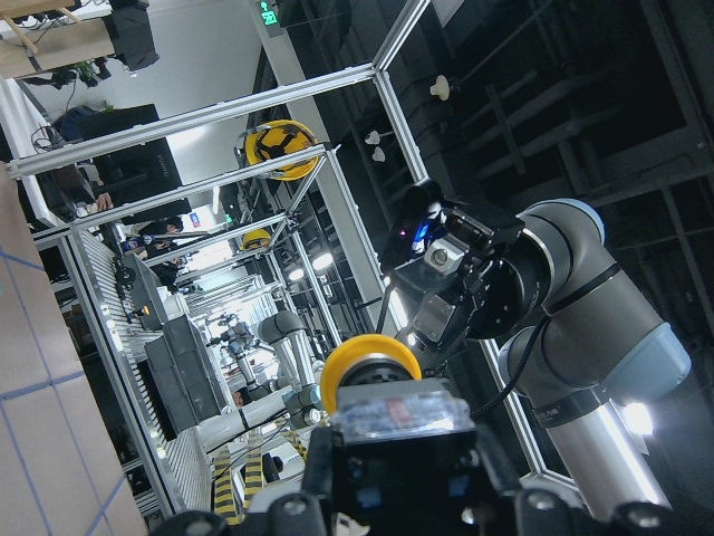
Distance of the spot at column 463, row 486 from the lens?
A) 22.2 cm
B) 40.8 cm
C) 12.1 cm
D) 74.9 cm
C
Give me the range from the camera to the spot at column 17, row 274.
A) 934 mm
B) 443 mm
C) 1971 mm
A
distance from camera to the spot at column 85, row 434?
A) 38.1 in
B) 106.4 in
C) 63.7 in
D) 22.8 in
A
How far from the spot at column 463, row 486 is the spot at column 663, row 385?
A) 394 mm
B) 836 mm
A
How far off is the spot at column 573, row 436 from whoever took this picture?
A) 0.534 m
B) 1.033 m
A
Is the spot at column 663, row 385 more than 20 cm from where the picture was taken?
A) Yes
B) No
A
